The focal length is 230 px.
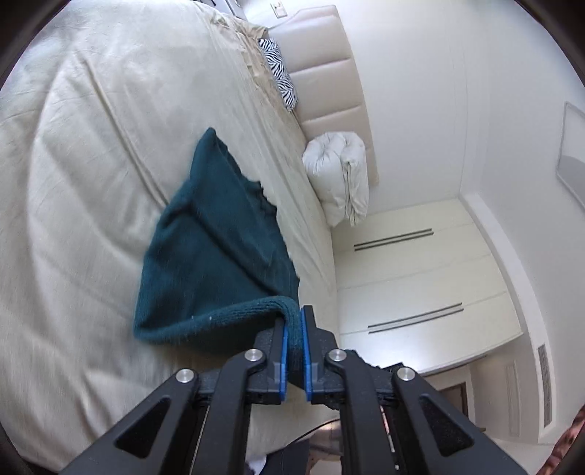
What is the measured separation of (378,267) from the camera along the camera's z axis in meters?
2.372

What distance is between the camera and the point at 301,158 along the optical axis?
1398 mm

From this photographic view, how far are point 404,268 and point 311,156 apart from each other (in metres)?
1.601

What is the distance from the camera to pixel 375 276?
2324 millimetres

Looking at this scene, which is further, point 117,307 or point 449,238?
point 449,238

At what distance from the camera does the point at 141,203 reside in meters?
0.157

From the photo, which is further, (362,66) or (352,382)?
(362,66)

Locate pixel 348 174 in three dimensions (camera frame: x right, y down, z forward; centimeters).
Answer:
(38.4, -53.1, 144.3)

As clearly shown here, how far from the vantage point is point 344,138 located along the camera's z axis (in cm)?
157.0

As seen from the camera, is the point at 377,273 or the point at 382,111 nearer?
the point at 382,111

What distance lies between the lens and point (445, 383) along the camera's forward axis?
7.343ft

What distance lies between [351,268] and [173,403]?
253.4cm

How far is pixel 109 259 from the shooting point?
119 mm

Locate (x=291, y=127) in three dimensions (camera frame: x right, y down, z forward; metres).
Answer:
(-0.003, -0.833, 1.336)

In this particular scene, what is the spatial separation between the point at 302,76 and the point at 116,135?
1.850 m

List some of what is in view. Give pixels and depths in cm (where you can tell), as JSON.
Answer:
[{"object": "folded white duvet", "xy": [340, 172], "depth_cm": 144.0}, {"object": "dark teal knitted sweater", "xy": [216, 249]}, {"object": "padded beige headboard", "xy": [329, 80], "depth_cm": 143.8}, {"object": "zebra-print pillow", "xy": [280, 73], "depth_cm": 118.6}, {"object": "cream bedsheet", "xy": [80, 175]}]

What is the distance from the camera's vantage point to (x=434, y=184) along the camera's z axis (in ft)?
7.743

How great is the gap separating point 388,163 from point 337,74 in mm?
1144
